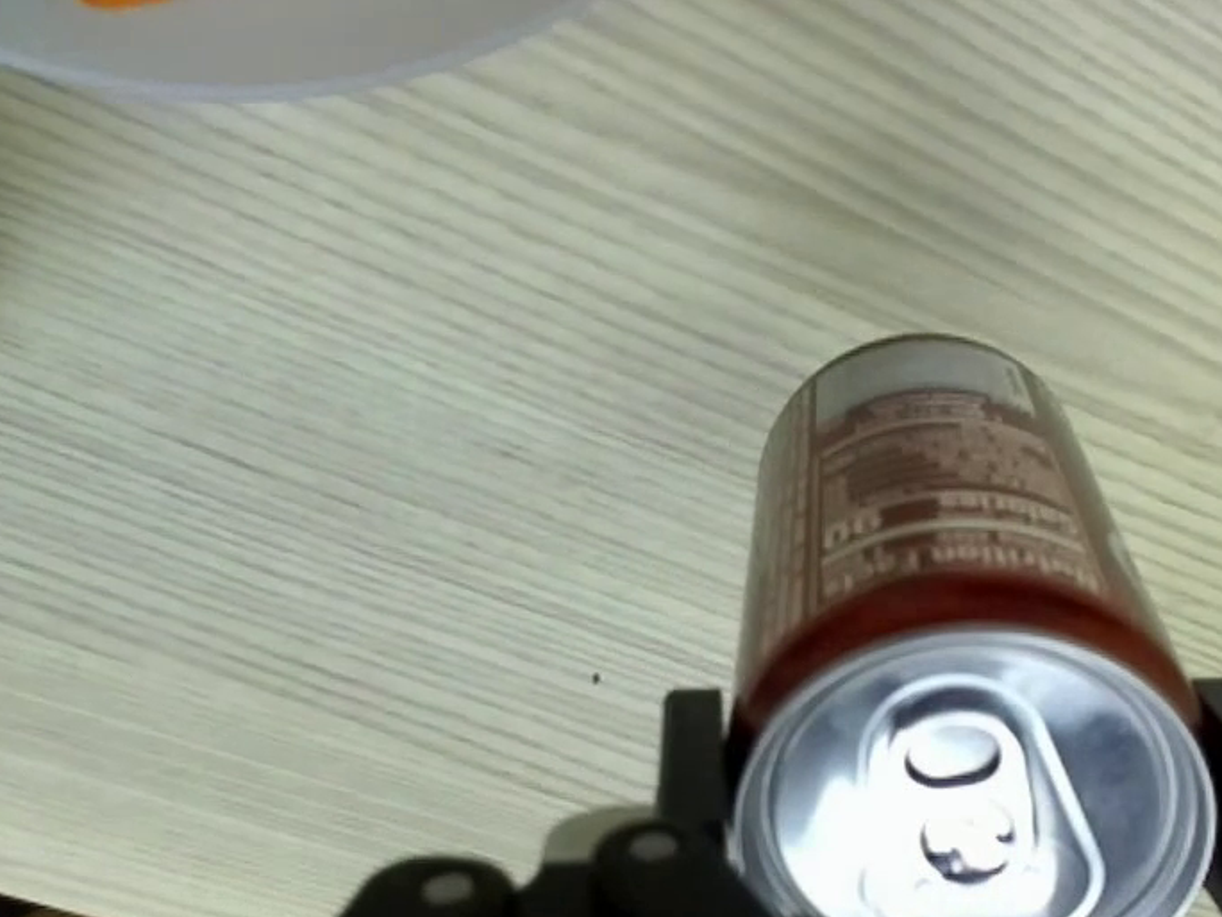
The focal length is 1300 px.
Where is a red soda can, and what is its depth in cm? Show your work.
Pixel: (976, 814)
Edge pixels: (739, 669), (1185, 676)
Size in the image = √((1185 − 739)² + (676 − 669)²) = 446 px
Real size ≈ 4.9 cm
Distance from the camera = focal length × real size ÷ size in the image = 1300 × 4.9 ÷ 446 = 14.3 cm
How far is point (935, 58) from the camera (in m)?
0.256
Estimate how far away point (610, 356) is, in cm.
28.7
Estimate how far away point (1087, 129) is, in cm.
26.4
